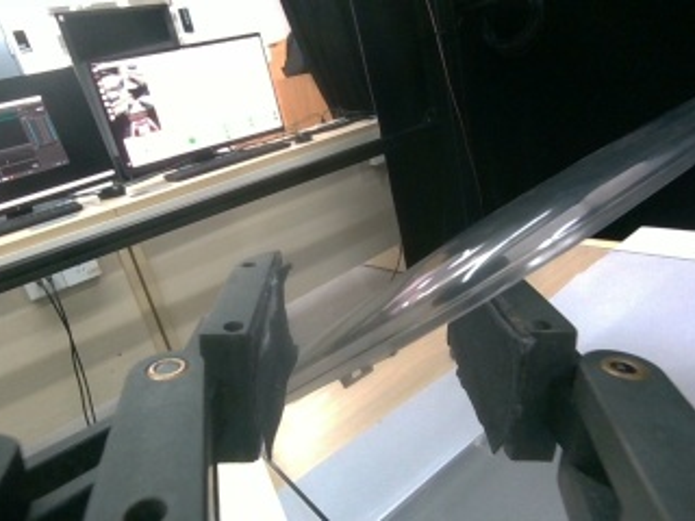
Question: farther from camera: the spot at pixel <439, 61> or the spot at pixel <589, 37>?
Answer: spot at pixel <439, 61>

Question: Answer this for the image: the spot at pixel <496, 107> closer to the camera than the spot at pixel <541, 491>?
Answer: no

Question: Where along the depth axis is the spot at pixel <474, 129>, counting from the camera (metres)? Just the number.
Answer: 1.35

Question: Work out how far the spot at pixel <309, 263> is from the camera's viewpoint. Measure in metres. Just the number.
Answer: 1.62

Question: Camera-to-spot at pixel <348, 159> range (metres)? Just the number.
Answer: 1.21

